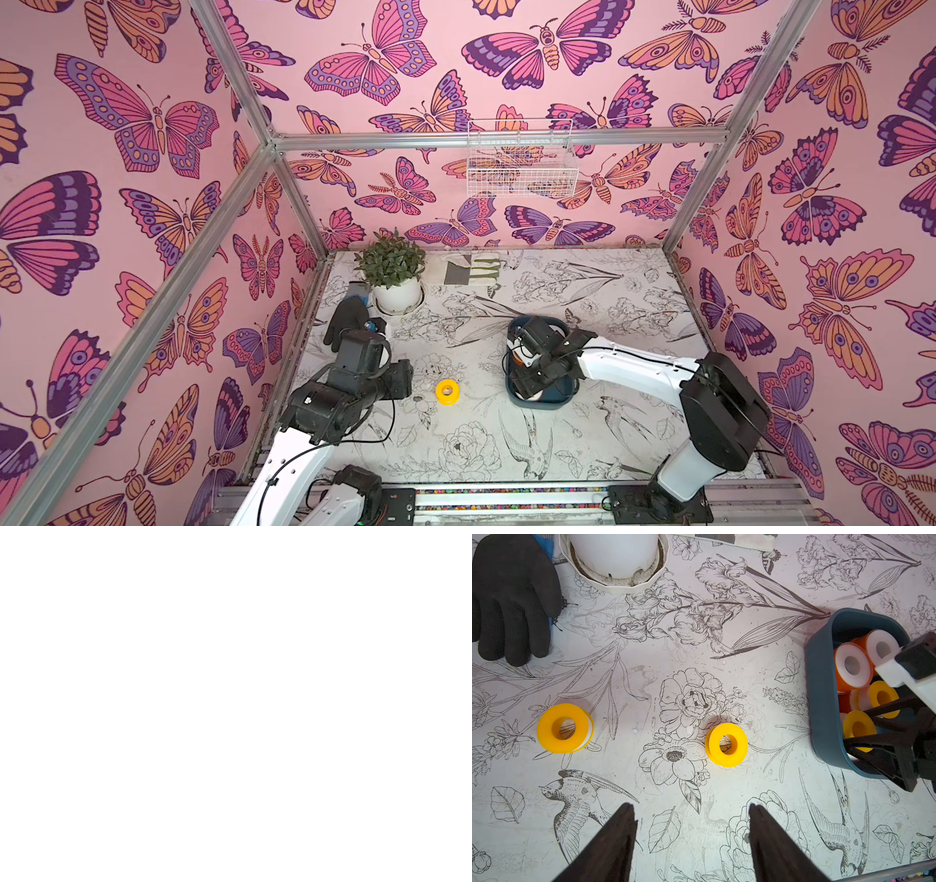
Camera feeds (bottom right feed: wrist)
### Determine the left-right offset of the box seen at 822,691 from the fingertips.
20.1 cm right.

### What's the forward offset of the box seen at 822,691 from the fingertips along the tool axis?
21.8 cm.

